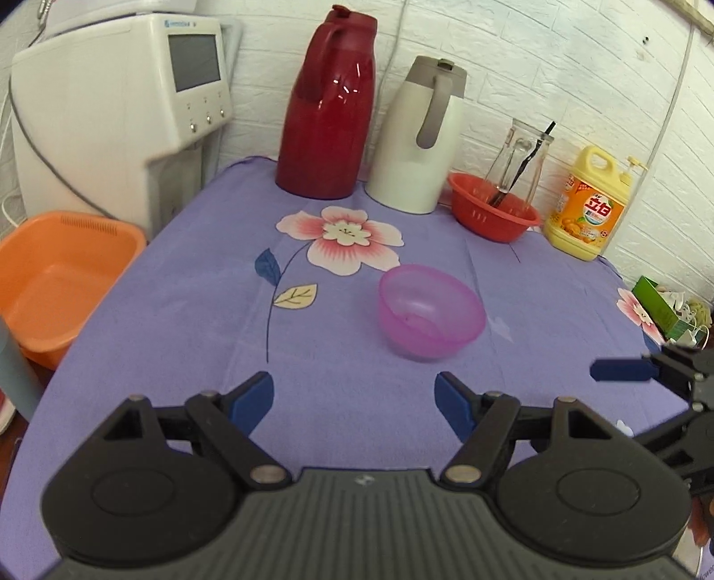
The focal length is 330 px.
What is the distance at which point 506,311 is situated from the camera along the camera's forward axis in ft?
1.259

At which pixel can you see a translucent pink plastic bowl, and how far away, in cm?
(432, 311), 33.9 cm

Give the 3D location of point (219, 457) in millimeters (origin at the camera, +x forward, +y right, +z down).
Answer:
(67, -35, 38)

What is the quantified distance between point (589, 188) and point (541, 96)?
0.681 ft

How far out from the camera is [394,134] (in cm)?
46.2

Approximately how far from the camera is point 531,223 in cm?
49.4

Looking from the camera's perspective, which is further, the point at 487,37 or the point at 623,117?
the point at 623,117

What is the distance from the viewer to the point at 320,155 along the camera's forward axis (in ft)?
1.508

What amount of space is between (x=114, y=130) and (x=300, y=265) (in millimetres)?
373

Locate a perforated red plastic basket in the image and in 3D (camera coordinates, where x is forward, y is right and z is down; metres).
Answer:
[493, 210], at (0.477, 0.194, -0.134)

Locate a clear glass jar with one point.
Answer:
[520, 161]

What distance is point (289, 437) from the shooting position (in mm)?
205

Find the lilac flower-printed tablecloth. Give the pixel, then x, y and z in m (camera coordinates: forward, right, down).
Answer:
(188,321), at (0.250, -0.151, 0.021)

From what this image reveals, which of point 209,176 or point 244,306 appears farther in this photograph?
point 209,176

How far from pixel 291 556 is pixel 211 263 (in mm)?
319

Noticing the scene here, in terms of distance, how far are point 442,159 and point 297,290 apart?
323mm

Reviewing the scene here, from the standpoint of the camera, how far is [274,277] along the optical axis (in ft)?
1.049

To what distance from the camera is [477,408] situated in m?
0.105

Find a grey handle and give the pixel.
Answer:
(430, 134)

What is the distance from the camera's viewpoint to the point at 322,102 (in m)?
0.414

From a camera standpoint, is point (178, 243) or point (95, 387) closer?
point (95, 387)

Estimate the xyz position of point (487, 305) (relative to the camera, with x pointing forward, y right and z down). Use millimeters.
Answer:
(381, 143, 11)

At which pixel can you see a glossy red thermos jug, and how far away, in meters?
[328,105], 0.418 meters
